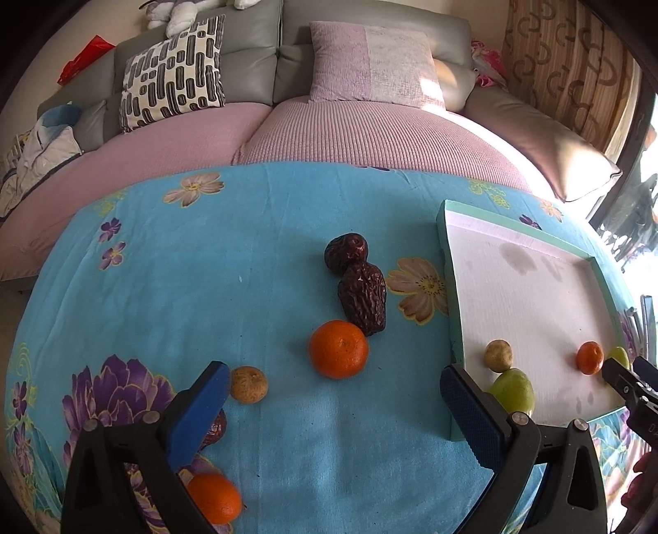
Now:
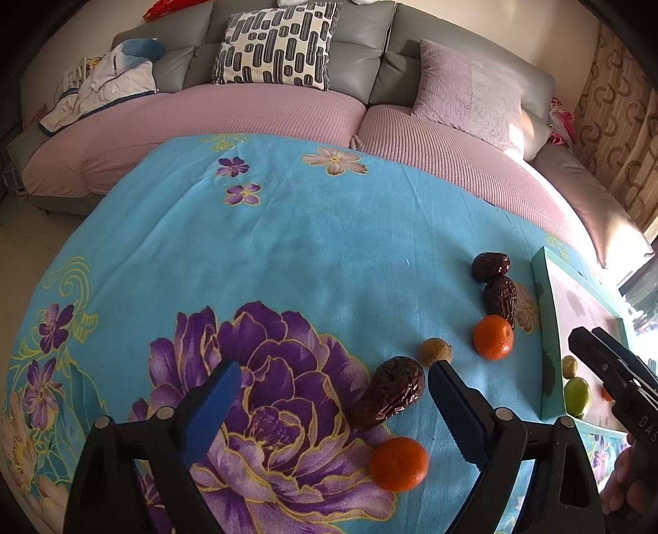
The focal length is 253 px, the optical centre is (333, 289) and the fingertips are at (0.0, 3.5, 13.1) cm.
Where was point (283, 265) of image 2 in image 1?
[132, 316]
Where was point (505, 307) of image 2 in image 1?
[360, 302]
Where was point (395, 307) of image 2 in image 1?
[216, 335]
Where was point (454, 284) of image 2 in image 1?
[297, 288]
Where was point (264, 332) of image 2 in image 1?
[116, 380]
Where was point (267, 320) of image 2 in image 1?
[118, 370]
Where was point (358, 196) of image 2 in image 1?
[202, 221]
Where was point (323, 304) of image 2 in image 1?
[154, 347]
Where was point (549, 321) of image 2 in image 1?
[452, 298]
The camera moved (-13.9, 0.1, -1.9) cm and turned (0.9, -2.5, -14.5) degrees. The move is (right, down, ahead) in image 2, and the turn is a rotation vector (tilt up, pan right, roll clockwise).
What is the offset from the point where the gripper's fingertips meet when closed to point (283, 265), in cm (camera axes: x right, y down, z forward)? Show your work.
In image 1: (132, 316)
Lens distortion: too large to triangulate
Depth ≈ 20.2 cm
Right of the camera = (x − centre x) × depth ÷ focal length = (283 − 333) × 20.2 ÷ 253 = -4.0 cm
Down from the camera = (y − centre y) × depth ÷ focal length = (265 − 289) × 20.2 ÷ 253 = -1.9 cm
Offset = (right, down, depth) − fingertips = (-4.0, -1.9, 20.2) − (0.0, 3.5, 13.1) = (-4.0, -5.4, 7.1) cm
Between the fingers? no
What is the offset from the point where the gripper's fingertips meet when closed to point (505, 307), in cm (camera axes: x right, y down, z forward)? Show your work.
In image 1: (360, 302)
Lens distortion: too large to triangulate
Depth ≈ 19.8 cm
Right of the camera ≈ 16.2 cm
Down from the camera ≈ 1.6 cm
Offset = (right, down, depth) − fingertips = (16.2, 1.6, 19.8) − (0.0, 3.5, 13.1) = (16.2, -1.9, 6.7) cm
Between the fingers? no
